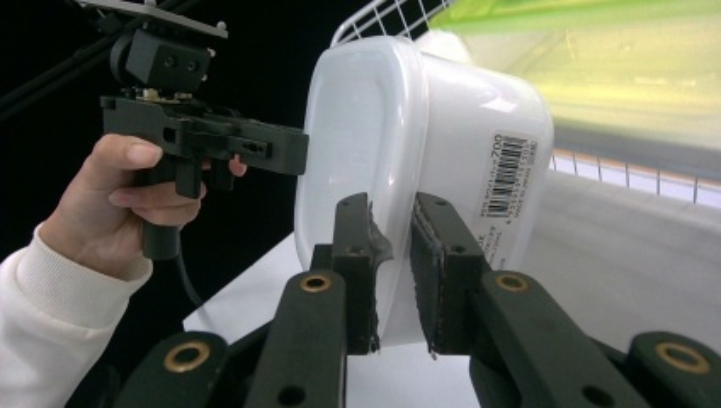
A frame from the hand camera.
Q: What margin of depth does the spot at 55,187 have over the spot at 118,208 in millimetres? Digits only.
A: 714
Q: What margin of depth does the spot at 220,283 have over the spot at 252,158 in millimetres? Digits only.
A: 1064
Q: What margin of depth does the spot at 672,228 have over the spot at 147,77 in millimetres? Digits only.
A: 84
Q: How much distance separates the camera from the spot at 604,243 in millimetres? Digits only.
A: 319
